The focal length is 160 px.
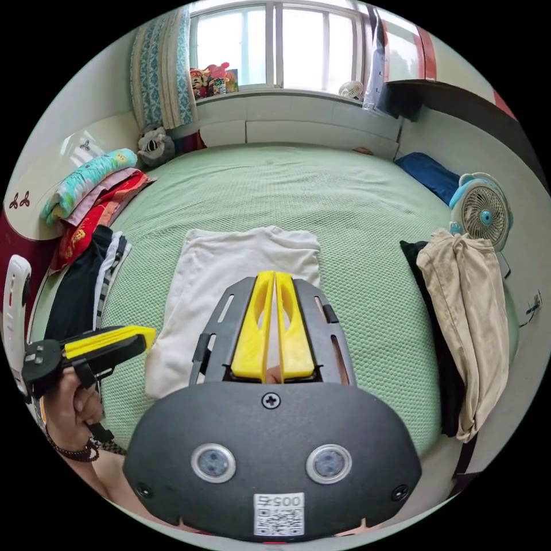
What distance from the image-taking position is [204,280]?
0.259m

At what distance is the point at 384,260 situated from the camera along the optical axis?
0.293m

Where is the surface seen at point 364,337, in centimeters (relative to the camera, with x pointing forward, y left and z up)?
(21.3, -13.0, -8.9)

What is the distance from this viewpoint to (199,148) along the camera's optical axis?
0.994 metres

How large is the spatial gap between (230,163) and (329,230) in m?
0.688

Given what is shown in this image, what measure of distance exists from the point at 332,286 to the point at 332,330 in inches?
7.97

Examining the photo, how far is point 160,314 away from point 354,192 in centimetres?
63.8

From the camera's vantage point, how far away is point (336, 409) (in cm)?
4.1

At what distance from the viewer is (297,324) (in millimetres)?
79

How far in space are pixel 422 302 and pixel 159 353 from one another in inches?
18.42

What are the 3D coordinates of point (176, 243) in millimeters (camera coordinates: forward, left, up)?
(327, 238, 83)

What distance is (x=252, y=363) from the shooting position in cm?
6.2

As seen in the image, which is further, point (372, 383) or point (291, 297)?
point (372, 383)

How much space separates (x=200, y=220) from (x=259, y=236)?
0.623ft

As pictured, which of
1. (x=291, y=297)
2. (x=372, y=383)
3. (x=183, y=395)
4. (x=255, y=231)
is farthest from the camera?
(x=255, y=231)

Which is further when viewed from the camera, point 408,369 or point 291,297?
point 408,369

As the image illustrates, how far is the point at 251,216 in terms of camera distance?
375 millimetres

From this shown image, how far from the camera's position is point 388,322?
0.729 feet

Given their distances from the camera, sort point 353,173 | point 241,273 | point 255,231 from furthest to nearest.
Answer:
point 353,173
point 255,231
point 241,273

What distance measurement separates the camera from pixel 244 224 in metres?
0.358

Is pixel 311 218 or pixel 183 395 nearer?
pixel 183 395

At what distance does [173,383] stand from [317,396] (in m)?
0.242

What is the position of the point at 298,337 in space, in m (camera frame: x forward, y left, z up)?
(0.073, -0.009, -0.028)
